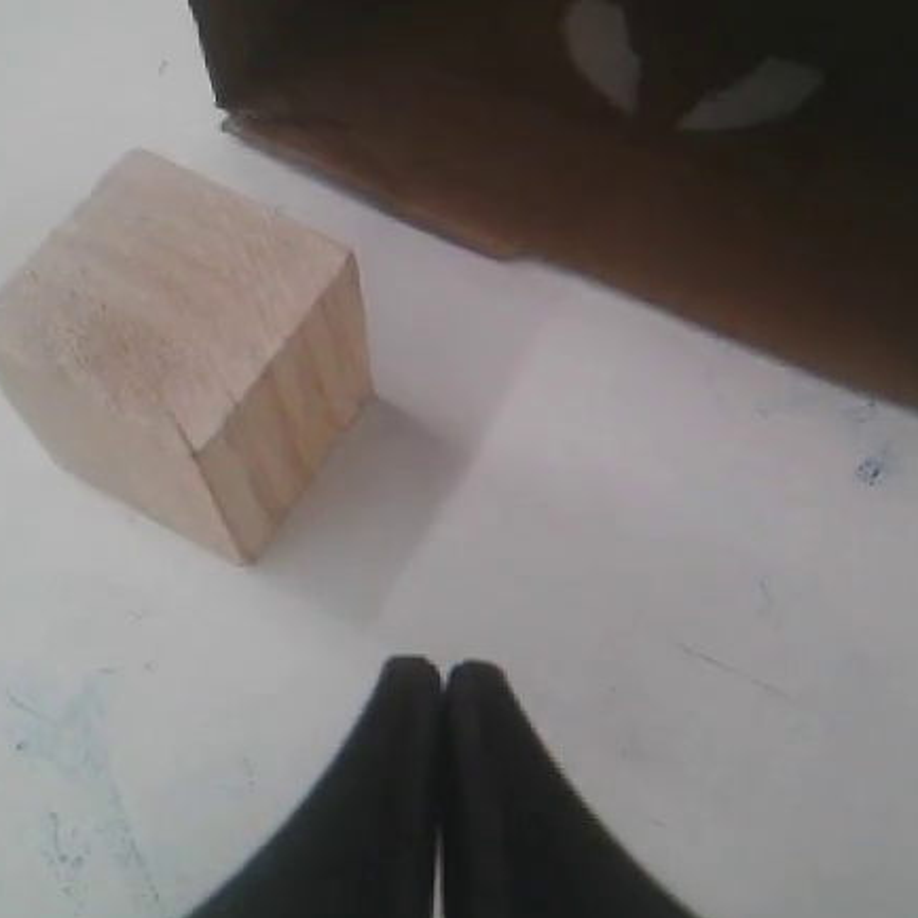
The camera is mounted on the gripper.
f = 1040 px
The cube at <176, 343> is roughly 8.3 cm across.
